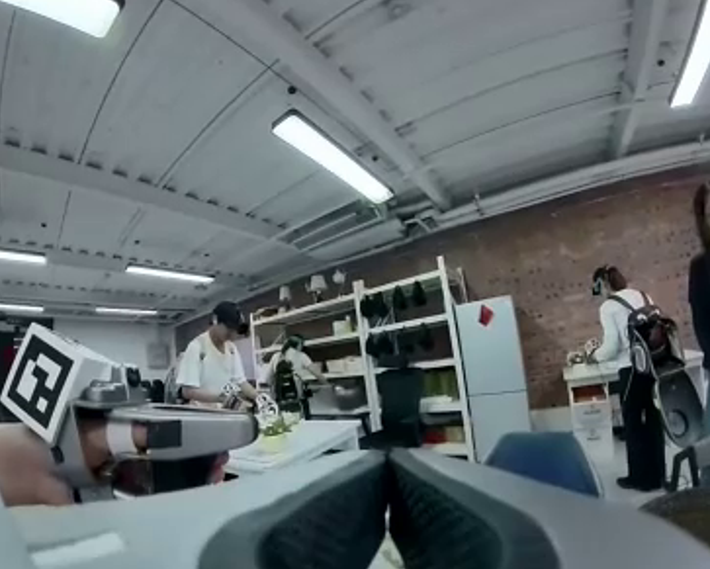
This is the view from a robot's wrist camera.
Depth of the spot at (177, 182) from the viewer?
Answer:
About 2565 mm from the camera.
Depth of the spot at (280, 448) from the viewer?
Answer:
About 1271 mm from the camera.
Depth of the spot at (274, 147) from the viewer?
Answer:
About 2361 mm from the camera.
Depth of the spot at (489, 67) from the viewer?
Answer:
About 1655 mm from the camera.
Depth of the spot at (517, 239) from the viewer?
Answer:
About 2946 mm from the camera.
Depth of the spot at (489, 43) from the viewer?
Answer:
About 1473 mm from the camera.
